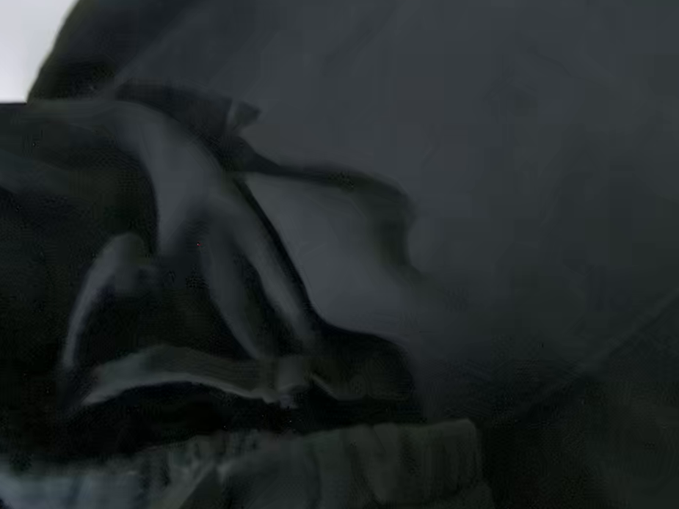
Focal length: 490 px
Is the camera closer to pixel <638, 82> than to pixel <200, 254>? Return a boolean.
True

